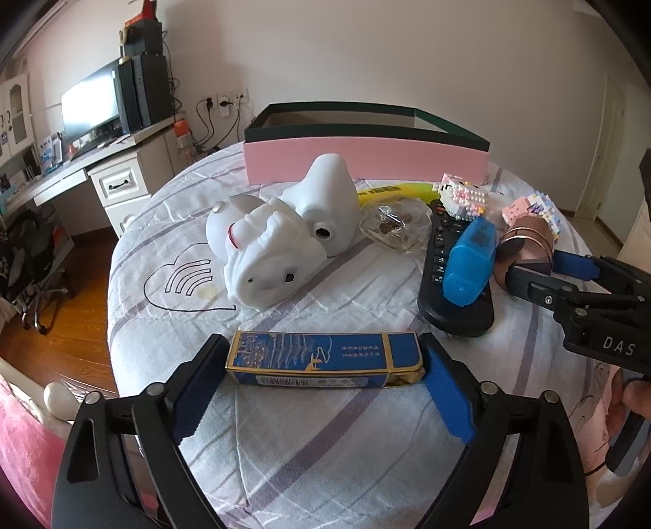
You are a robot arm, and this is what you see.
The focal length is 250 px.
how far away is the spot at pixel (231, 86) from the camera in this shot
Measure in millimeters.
982 mm
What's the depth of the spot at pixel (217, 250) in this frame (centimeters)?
12.9 cm
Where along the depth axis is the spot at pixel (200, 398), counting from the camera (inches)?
3.0 in
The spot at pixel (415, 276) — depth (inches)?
5.5 in
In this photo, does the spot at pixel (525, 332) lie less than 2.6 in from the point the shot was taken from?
no
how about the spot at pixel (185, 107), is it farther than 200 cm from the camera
no
